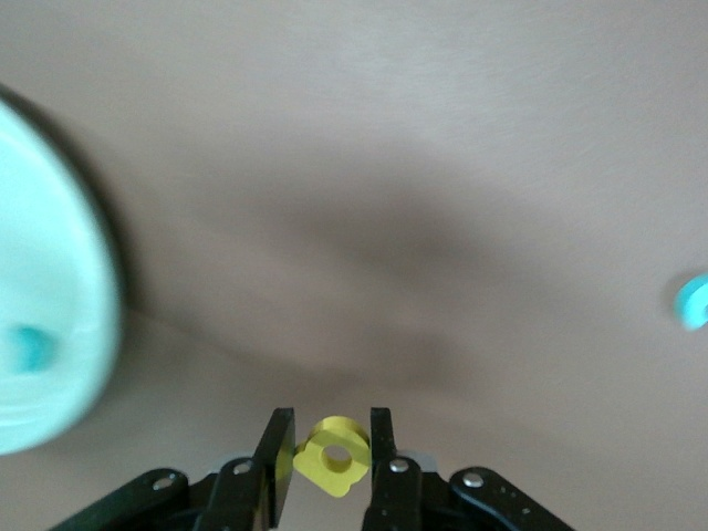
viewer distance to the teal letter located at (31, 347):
0.21 m
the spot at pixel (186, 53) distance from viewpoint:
0.18 m
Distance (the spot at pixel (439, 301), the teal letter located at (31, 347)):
0.20 m
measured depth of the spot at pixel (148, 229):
0.20 m
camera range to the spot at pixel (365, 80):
0.18 m
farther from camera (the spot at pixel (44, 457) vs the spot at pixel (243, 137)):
The spot at pixel (44, 457)
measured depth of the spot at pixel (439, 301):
0.20 m
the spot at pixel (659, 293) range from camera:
0.19 m
